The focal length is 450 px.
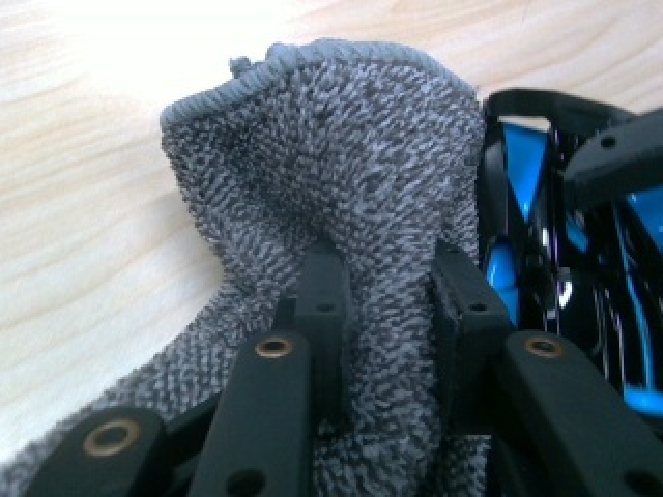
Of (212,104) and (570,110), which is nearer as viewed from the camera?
(212,104)

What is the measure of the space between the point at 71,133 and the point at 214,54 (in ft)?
0.183

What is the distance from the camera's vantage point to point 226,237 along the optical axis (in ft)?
0.310

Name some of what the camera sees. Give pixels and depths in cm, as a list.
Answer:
- grey terry cloth [334, 164]: 8.1 cm

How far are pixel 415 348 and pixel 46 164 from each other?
0.118m

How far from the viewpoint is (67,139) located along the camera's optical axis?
0.442 feet

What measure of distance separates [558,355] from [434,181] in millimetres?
36

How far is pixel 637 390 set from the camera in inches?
3.34

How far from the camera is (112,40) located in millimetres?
155

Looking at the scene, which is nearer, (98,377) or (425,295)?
(425,295)

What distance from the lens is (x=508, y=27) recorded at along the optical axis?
19.8 centimetres

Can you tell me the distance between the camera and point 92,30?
156mm

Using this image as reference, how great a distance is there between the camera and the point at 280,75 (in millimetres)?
82

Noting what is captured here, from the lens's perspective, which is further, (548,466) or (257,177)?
(257,177)

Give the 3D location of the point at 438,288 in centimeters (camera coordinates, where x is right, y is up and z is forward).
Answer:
(1.8, -0.7, 7.6)

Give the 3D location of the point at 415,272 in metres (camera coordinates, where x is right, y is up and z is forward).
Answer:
(0.015, -0.004, 0.079)

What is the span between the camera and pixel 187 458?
0.063m
